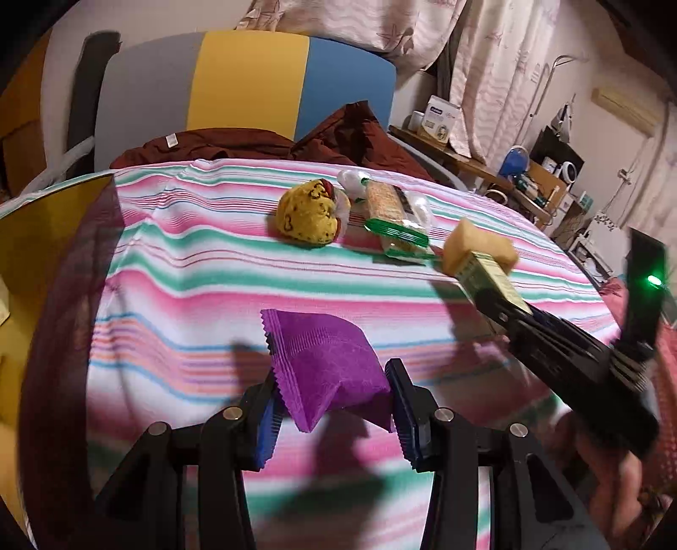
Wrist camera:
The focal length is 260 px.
The purple sachet at <326, 364> closer than the striped tablecloth at <203, 296>? Return JSON.
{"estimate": true}
What's the camera's distance to the spot at <558, 303>, in inches? Return JSON.
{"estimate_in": 11.8}
How far is the spot at <145, 391> away from the spot at <558, 303>, in inches? Return JSON.
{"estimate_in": 19.2}
What's the range from the camera to the spot at <541, 239>, in inches? Return JSON.
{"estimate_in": 20.7}
Depth reading at the spot at <378, 250>, in inches? Return JSON.
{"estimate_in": 9.7}
Less than 7 inches between the lens and the spot at <136, 314>? Return JSON.
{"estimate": true}
Now determine: the spot at <141, 411> or the spot at <513, 272>, which is farther from the camera? Return JSON.
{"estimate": "spot at <513, 272>"}
